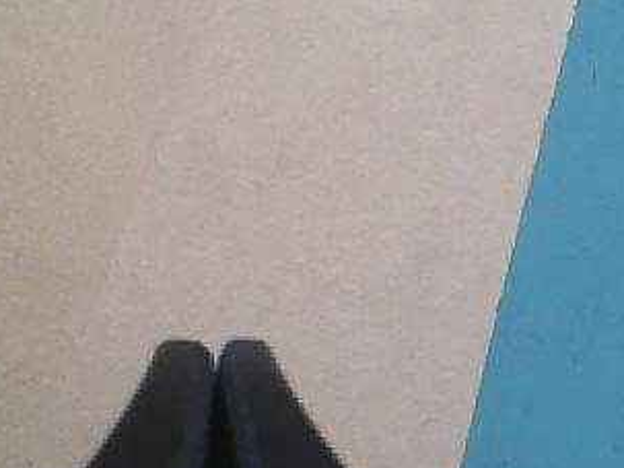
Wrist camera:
Question: 60 centimeters: is the spot at <108, 283> farther than that from the camera?
Answer: No.

Question: what is distance of the spot at <50, 132> to the camera
Round it.
Answer: Approx. 28 centimeters.

Question: Distance between the spot at <95, 213> and the spot at <369, 398> please
Round it.
Answer: Approx. 9 centimeters.

Question: Could you estimate how far the spot at <369, 398> is from the camera? Round it.
Answer: Approx. 27 centimeters.

Question: Tell me how far into the scene the spot at <95, 213> sits, measured from the camera. Round it.
Answer: Approx. 27 centimeters.

